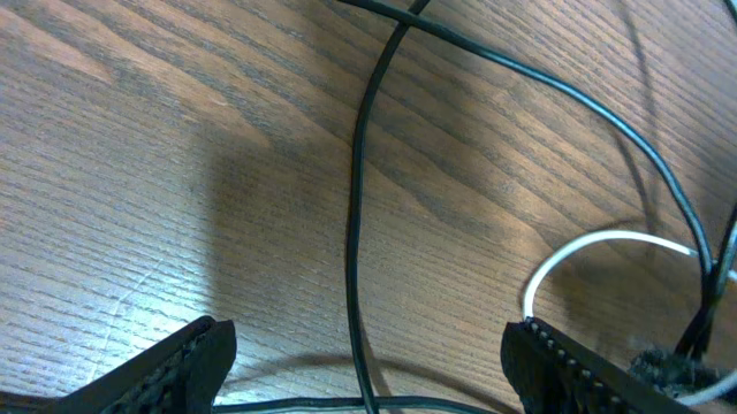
Give me the depth of pixel 618,48.
Pixel 618,48 sits about 19.6 cm away.
What distance separates pixel 645,40 from the camera?
That's 20.0 cm.
Pixel 66,137 is it farther from camera than pixel 648,339?
no
Looking at this photo, what's the depth of pixel 255,378?
About 14.8 cm.
Pixel 648,339 and pixel 144,127: distance?
Estimated: 26.4 cm.
Tell me the distance between pixel 100,270 and pixel 255,378.
Roughly 7.0 cm.
